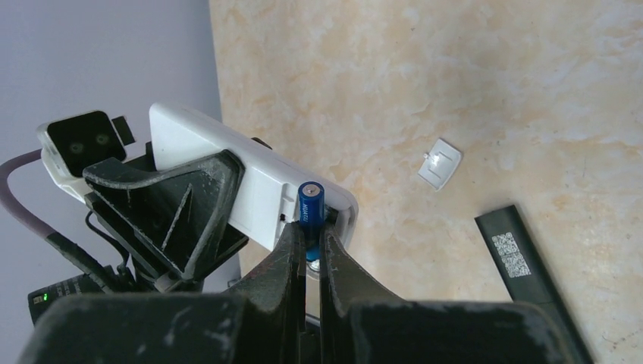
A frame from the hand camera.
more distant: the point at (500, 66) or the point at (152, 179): the point at (500, 66)
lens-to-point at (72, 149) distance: 9 inches
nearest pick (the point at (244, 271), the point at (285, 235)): the point at (285, 235)
